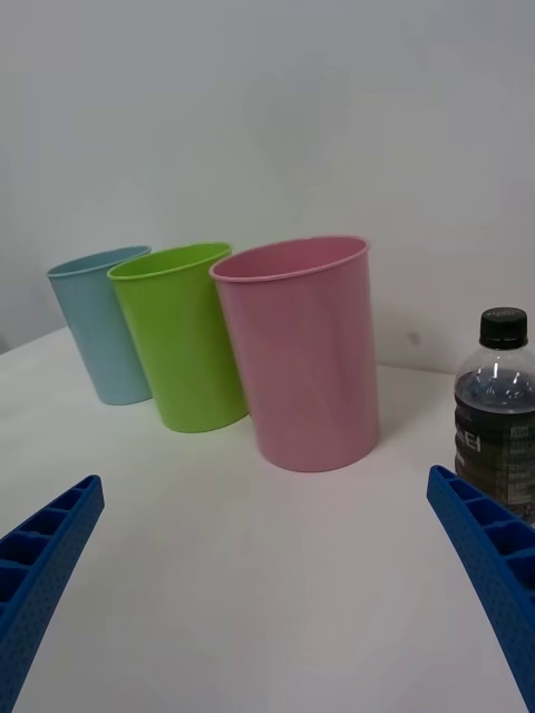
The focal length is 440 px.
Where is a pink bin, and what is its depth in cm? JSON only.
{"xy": [302, 351], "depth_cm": 41.8}
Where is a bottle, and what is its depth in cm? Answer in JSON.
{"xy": [499, 414], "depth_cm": 31.8}
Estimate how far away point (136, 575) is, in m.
0.395
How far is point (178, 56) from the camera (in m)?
0.645
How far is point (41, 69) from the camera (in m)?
0.833
